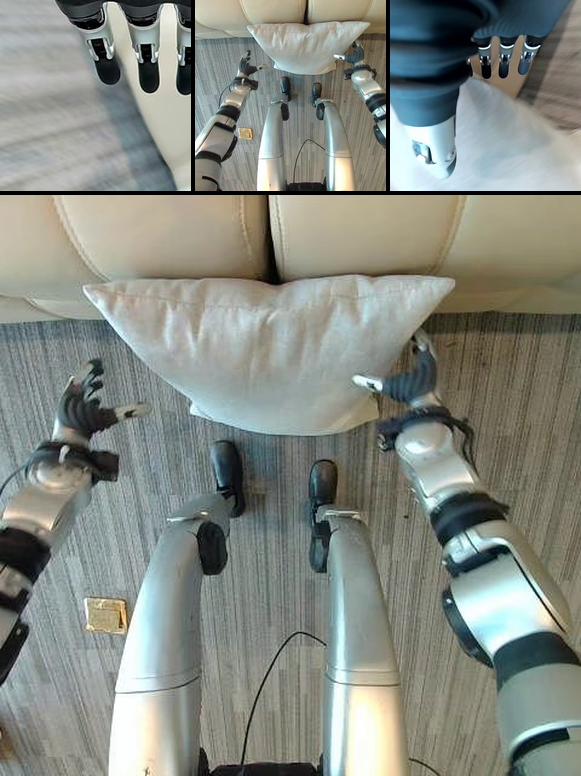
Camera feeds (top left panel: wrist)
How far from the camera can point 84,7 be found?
118mm

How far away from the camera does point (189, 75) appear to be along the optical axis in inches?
7.02

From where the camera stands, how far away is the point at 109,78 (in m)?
0.191

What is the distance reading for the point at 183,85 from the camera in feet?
0.612

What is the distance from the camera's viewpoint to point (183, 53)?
0.542ft

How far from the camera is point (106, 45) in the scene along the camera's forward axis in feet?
0.554
